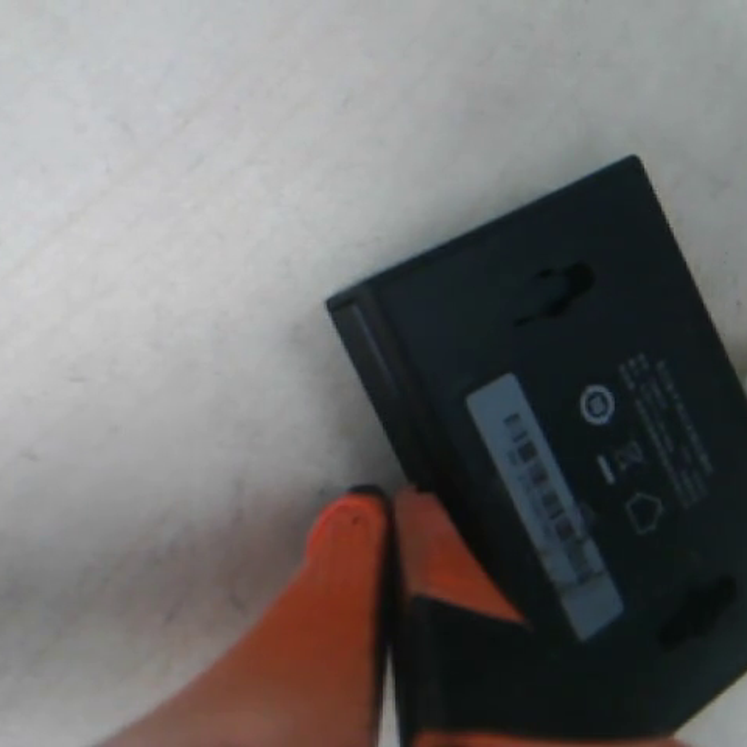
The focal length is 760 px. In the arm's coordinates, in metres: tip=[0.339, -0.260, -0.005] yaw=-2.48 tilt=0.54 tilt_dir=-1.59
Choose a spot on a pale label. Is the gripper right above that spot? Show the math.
Pale label: pixel (543, 489)
Where the gripper would land: (382, 535)
Error right in the image ≈ 0.015 m
Error up in the image ≈ 0.010 m
Image right, in the arm's axes = (cos(yaw), sin(yaw)) = (cos(-2.48), sin(-2.48)) = (-0.789, -0.614)
Image up, in the arm's axes = (-sin(yaw), cos(yaw)) = (0.614, -0.789)
Move = error right × image right + error up × image up = 0.015 × (-0.789, -0.614) + 0.010 × (0.614, -0.789) = (-0.006, -0.017) m
Goal = tip + move = (0.339, -0.260) + (-0.006, -0.017) = (0.333, -0.277) m
Length of the move = √((-0.006)² + (-0.017)²) = 0.018 m
Lined up (within 0.02 m)? 0.018 < 0.02, so yes
